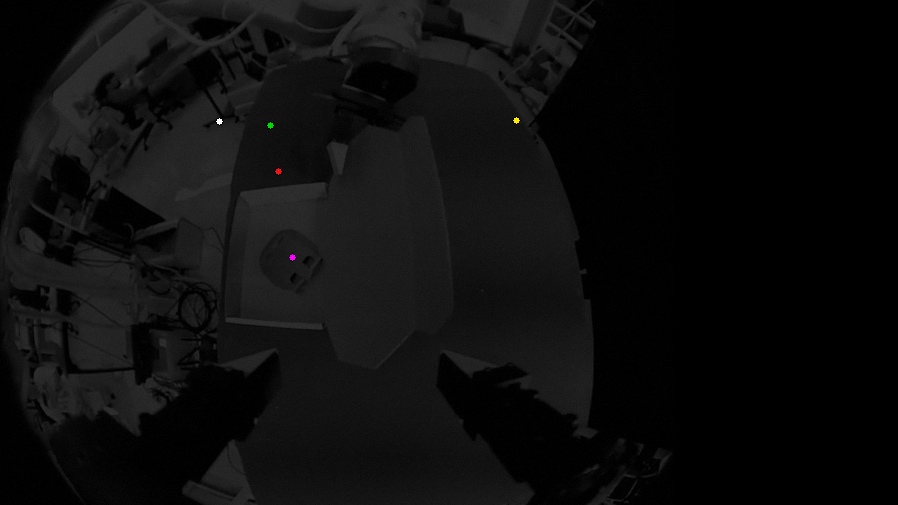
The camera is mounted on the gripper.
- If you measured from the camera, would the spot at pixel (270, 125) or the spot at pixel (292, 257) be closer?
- The spot at pixel (292, 257)
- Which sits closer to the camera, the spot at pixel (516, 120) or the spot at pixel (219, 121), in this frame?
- The spot at pixel (516, 120)
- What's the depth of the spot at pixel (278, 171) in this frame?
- 393 millimetres
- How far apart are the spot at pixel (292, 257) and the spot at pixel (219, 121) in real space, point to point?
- 1993 millimetres
